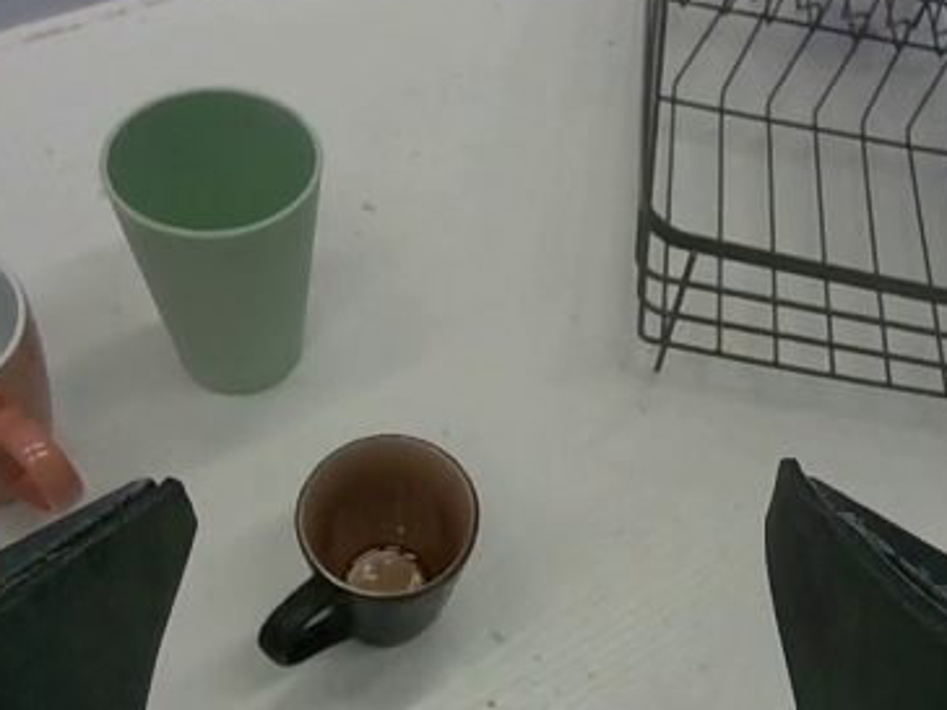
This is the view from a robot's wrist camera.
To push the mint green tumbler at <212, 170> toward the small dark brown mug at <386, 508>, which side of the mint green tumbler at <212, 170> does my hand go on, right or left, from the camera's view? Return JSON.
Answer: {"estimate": "left"}
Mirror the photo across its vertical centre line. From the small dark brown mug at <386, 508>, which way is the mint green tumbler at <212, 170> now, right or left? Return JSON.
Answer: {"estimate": "right"}
